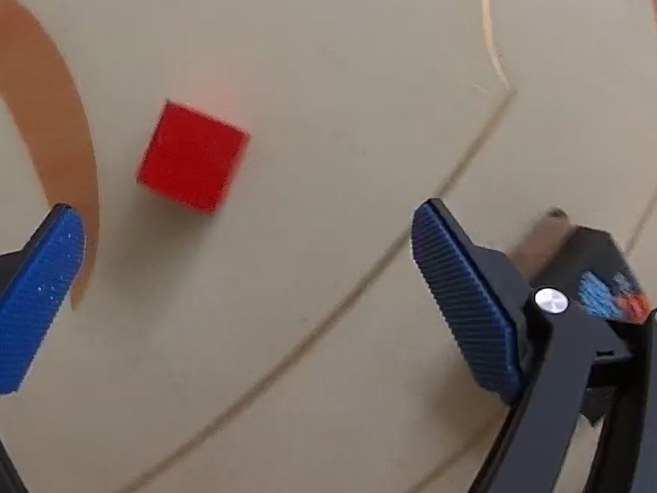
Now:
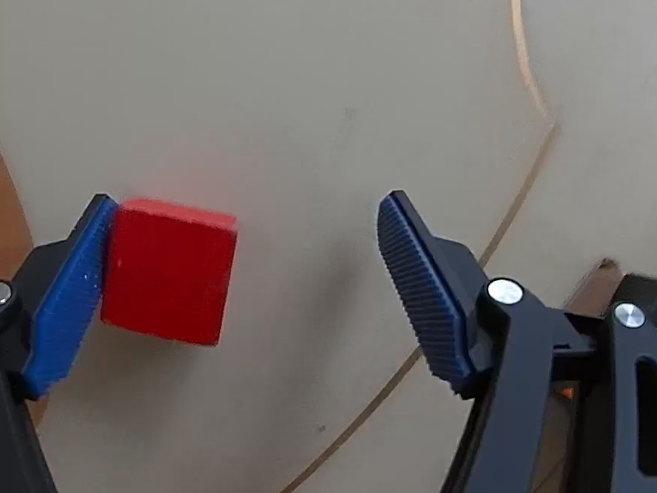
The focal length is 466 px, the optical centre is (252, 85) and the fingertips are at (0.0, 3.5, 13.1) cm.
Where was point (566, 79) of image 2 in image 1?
[525, 54]
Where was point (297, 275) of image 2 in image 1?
[292, 183]
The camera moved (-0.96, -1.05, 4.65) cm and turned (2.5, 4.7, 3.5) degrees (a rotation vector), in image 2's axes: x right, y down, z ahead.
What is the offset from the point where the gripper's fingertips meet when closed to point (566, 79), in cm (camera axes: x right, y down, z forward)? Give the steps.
In image 1: (525, 54)
Lens distortion: too large to triangulate
Depth by eye ≈ 13.6 cm
Right of the camera ≈ 11.0 cm
Down from the camera ≈ -0.2 cm
From the fingertips = (right, down, depth) − fingertips = (11.0, -0.2, 13.6) − (0.0, 3.5, 13.1) = (11.0, -3.7, 0.5) cm
Would the fingertips close on that exact spot? no
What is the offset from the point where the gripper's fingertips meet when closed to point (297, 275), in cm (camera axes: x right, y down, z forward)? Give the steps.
In image 1: (292, 183)
Lens distortion: too large to triangulate
Depth by eye ≈ 12.6 cm
Right of the camera ≈ 1.3 cm
Down from the camera ≈ 5.4 cm
From the fingertips = (right, down, depth) − fingertips = (1.3, 5.4, 12.6) − (0.0, 3.5, 13.1) = (1.3, 1.9, -0.5) cm
Would the fingertips close on that exact spot? maybe
